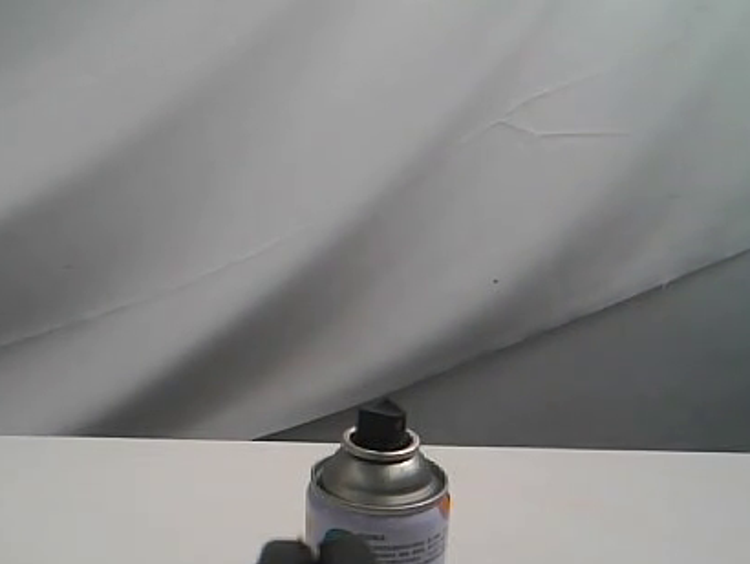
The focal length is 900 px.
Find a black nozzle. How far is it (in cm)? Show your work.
Position in the image: (381, 422)
Endpoints: (381, 400), (381, 451)
Span in pixels = 451 - 400 = 51 px
Actual span ≈ 2.1 cm
Distance from the camera = focal length · actual span / span in pixels = 900 · 2.1 / 51 = 37.1 cm
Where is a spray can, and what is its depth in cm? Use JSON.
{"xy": [377, 489], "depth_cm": 34.9}
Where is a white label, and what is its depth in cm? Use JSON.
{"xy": [407, 544], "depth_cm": 34.9}
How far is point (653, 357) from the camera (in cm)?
96.0
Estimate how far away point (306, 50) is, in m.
0.819
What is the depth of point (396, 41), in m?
0.821
